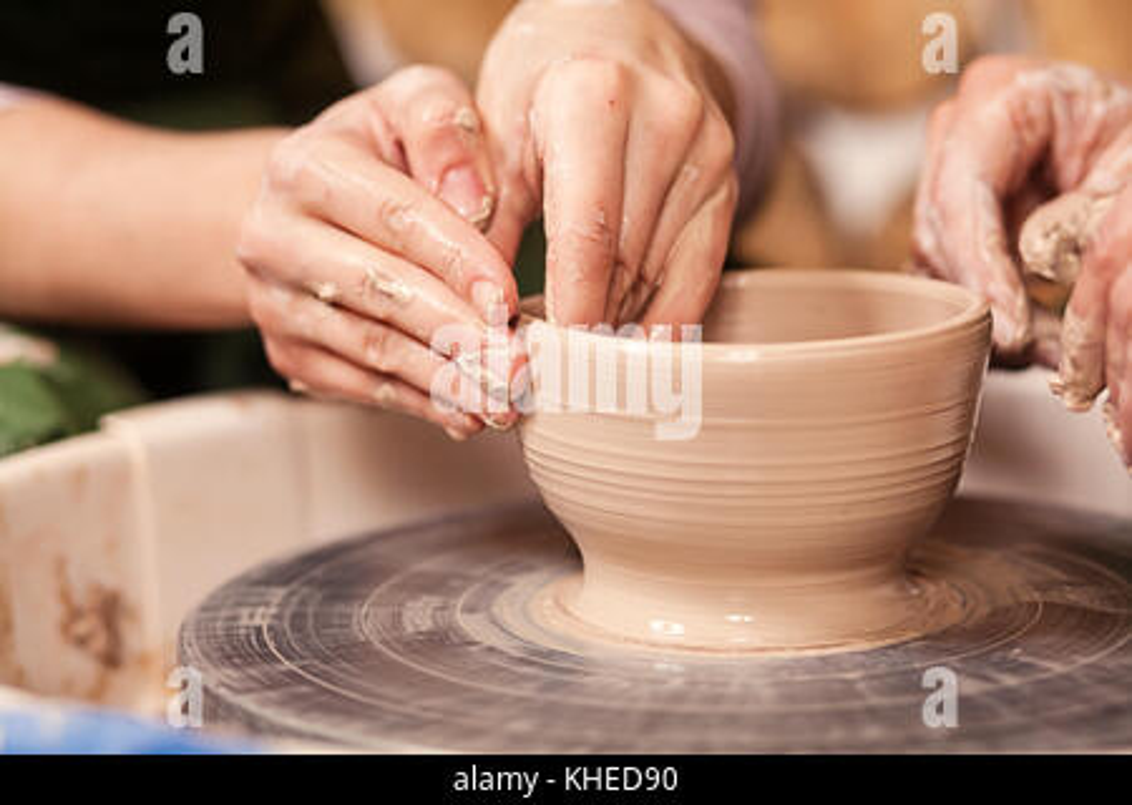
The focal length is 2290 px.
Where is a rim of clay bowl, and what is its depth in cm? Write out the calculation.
Position in the image: (816, 345)
Edge pixels: (529, 320), (987, 305)
Apparent size = √((987 − 529)² + (320 − 305)²) = 458 px
True size ≈ 13.2 cm
Distance from the camera = focal length × true size / apparent size = 2290 × 13.2 / 458 = 66.0 cm
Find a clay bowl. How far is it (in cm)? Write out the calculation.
Position in the image: (763, 461)
Edge pixels: (542, 597), (984, 371)
Apparent size = √((984 − 542)² + (597 − 371)²) = 496 px
True size ≈ 14.1 cm
Distance from the camera = focal length × true size / apparent size = 2290 × 14.1 / 496 = 65.1 cm
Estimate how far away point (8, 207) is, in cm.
92.7
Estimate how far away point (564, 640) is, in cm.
67.0
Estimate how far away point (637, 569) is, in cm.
67.2
